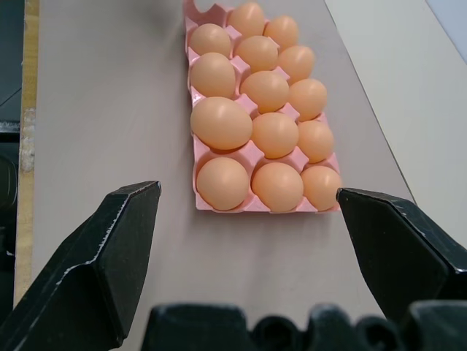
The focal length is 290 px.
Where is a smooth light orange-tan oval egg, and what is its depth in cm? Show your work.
Location: (322, 180)
Opposite edges: (319, 166), (326, 209)
Apparent span = sqrt((326 - 319)^2 + (209 - 166)^2) = 44 px
Physical span: about 3.6 cm
Depth = focal length * physical span / apparent span = 290 * 3.6 / 44 = 23.7 cm
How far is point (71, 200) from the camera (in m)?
0.197
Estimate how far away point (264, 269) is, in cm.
22.4
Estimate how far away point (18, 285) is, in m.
0.168
